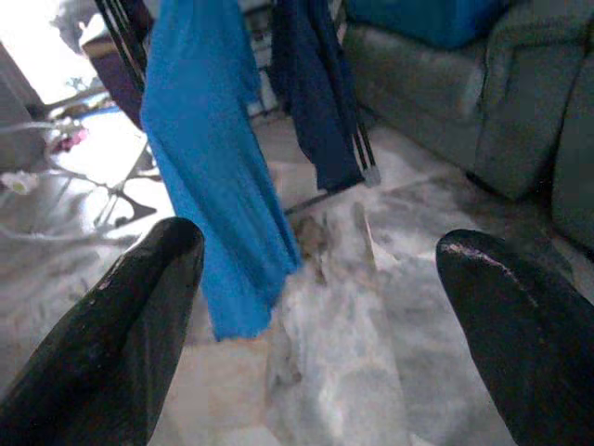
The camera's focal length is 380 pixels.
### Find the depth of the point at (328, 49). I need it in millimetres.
562

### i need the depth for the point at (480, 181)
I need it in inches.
44

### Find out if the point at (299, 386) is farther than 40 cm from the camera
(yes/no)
Yes

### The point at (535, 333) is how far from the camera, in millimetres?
65

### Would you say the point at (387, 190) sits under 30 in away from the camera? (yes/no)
No

